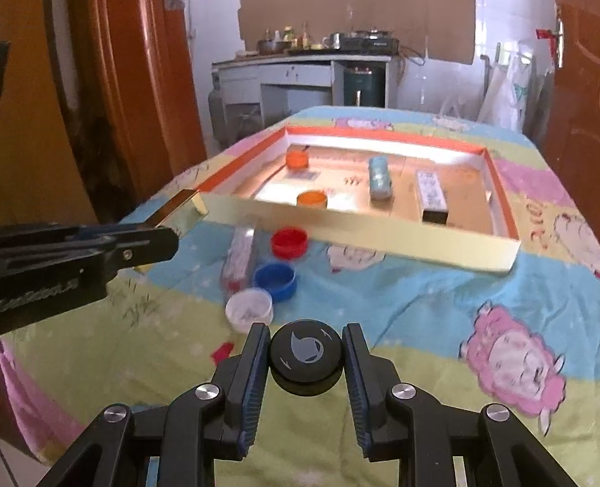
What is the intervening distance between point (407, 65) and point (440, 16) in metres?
0.462

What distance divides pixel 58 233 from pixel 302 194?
22.4 cm

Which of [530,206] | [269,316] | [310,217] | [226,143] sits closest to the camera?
[269,316]

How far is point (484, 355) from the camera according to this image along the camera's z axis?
0.514ft

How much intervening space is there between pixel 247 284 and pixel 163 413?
14.8cm

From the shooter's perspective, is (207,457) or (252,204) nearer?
(207,457)

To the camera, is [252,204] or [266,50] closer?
[252,204]

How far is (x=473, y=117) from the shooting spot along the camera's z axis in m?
1.702

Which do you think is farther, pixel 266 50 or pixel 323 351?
pixel 266 50

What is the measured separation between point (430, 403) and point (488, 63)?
7.539ft

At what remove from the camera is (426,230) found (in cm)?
21.7

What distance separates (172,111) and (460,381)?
438 mm

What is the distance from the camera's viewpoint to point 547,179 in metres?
0.357

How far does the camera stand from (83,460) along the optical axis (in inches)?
1.67

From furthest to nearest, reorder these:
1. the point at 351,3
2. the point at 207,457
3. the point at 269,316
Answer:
the point at 351,3, the point at 269,316, the point at 207,457

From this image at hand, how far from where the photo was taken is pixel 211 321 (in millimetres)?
203

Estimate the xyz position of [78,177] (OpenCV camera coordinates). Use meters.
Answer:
(-0.251, -0.077, 0.283)

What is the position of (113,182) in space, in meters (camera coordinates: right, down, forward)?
(-0.227, -0.076, 0.327)

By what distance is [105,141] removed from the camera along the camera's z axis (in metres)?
0.316

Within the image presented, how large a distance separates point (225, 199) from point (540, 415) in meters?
0.294

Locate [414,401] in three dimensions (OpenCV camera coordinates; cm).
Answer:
(2.8, 3.9, 6.7)

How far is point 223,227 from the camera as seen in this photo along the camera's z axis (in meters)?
0.294

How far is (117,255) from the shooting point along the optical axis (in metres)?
0.126
